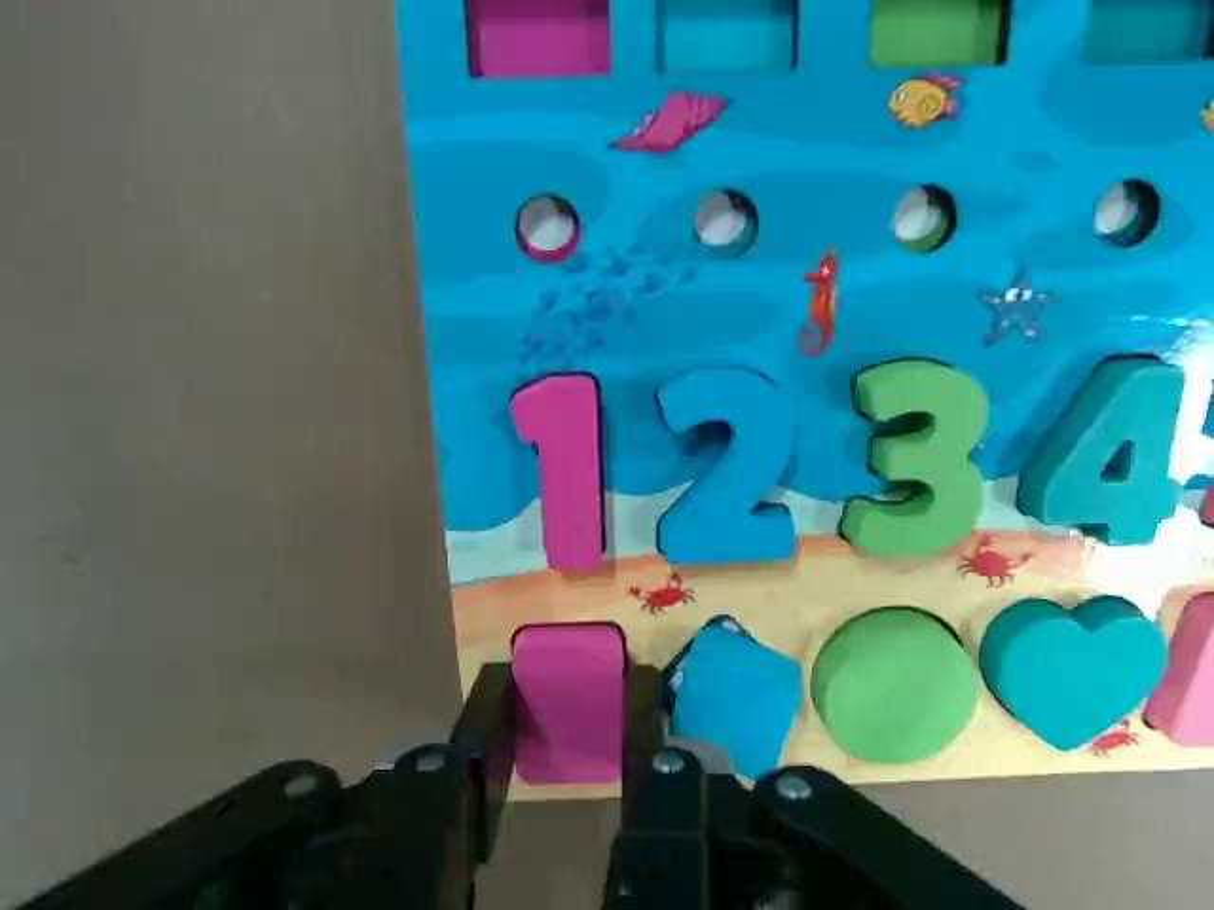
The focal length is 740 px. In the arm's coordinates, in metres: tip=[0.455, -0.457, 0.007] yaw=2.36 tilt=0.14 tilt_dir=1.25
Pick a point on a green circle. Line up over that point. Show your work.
Green circle: pixel (896, 677)
Spot straight below the gripper: (571, 703)
Gap right in the picture ≈ 0.068 m
Gap up in the picture ≈ 0.007 m
Picture right, in the arm's axes = (cos(yaw), sin(yaw)) = (cos(2.36), sin(2.36)) = (-0.710, 0.704)
Picture up, in the arm's axes = (-sin(yaw), cos(yaw)) = (-0.704, -0.710)
Move = gap right * picture right + gap up * picture up = 0.068 * (-0.710, 0.704) + 0.007 * (-0.704, -0.710) = (-0.053, 0.043) m
New position = tip + move = (0.455, -0.457) + (-0.053, 0.043) = (0.402, -0.414) m
Distance to move = sqrt((-0.053)^2 + 0.043^2) = 0.068 m
Already lined up (within 0.02 m)? 0.068 >= 0.02, so no
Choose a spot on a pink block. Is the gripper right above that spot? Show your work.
Pink block: pixel (571, 664)
Spot straight below the gripper: (571, 703)
Gap right in the picture ≈ 0.000 m
Gap up in the picture ≈ 0.017 m
Picture right, in the arm's axes = (cos(yaw), sin(yaw)) = (cos(2.36), sin(2.36)) = (-0.710, 0.704)
Picture up, in the arm's axes = (-sin(yaw), cos(yaw)) = (-0.704, -0.710)
Move = gap right * picture right + gap up * picture up = 0.000 * (-0.710, 0.704) + 0.017 * (-0.704, -0.710) = (-0.012, -0.012) m
New position = tip + move = (0.455, -0.457) + (-0.012, -0.012) = (0.443, -0.469) m
Distance to move = sqrt((-0.012)^2 + (-0.012)^2) = 0.017 m
Lined up (within 0.02 m)? 0.017 < 0.02, so yes
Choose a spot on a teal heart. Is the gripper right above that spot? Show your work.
Teal heart: pixel (1068, 672)
Spot straight below the gripper: (571, 703)
Gap right in the picture ≈ 0.105 m
Gap up in the picture ≈ 0.006 m
Picture right, in the arm's axes = (cos(yaw), sin(yaw)) = (cos(2.36), sin(2.36)) = (-0.710, 0.704)
Picture up, in the arm's axes = (-sin(yaw), cos(yaw)) = (-0.704, -0.710)
Move = gap right * picture right + gap up * picture up = 0.105 * (-0.710, 0.704) + 0.006 * (-0.704, -0.710) = (-0.079, 0.070) m
New position = tip + move = (0.455, -0.457) + (-0.079, 0.070) = (0.376, -0.387) m
Distance to move = sqrt((-0.079)^2 + 0.070^2) = 0.106 m
Lined up (within 0.02 m)? 0.106 >= 0.02, so no
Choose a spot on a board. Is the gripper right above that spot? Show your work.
Board: pixel (820, 311)
Spot straight below the gripper: (571, 703)
Gap right in the picture ≈ 0.048 m
Gap up in the picture ≈ 0.081 m
Picture right, in the arm's axes = (cos(yaw), sin(yaw)) = (cos(2.36), sin(2.36)) = (-0.710, 0.704)
Picture up, in the arm's axes = (-sin(yaw), cos(yaw)) = (-0.704, -0.710)
Move = gap right * picture right + gap up * picture up = 0.048 * (-0.710, 0.704) + 0.081 * (-0.704, -0.710) = (-0.091, -0.024) m
New position = tip + move = (0.455, -0.457) + (-0.091, -0.024) = (0.364, -0.481) m
Distance to move = sqrt((-0.091)^2 + (-0.024)^2) = 0.094 m
Lined up (within 0.02 m)? 0.094 >= 0.02, so no
